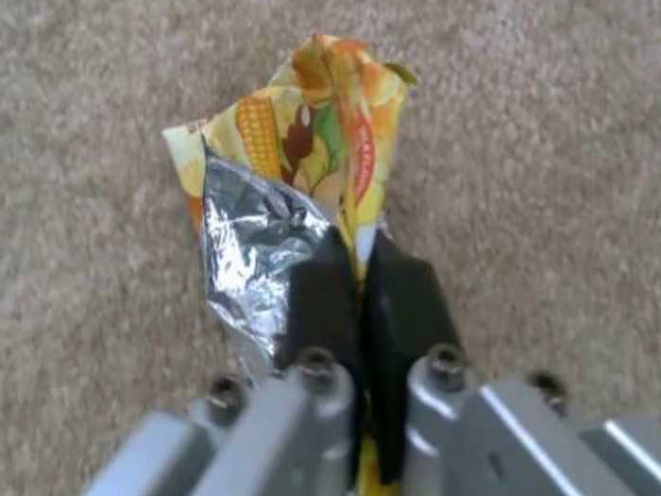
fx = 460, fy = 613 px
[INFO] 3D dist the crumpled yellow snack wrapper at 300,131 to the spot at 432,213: 0.04 m
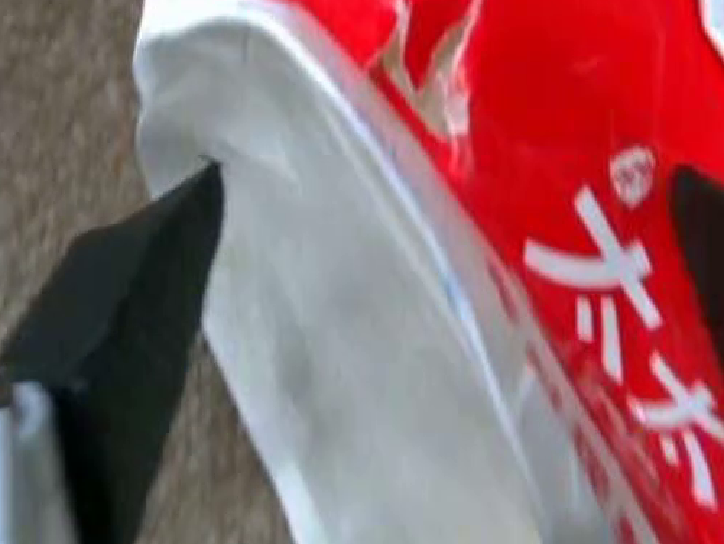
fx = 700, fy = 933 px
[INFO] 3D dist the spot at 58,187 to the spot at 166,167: 0.02 m
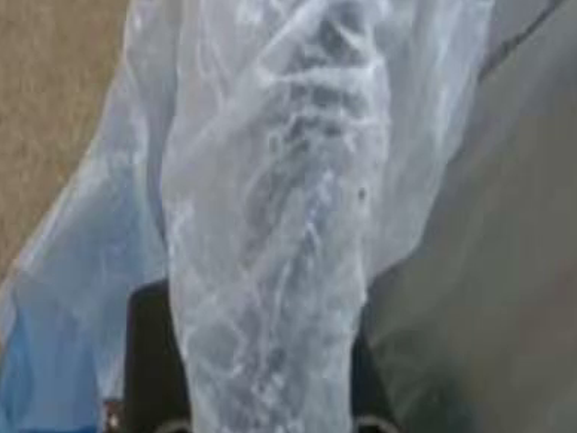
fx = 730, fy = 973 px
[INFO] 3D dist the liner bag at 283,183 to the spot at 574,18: 0.11 m
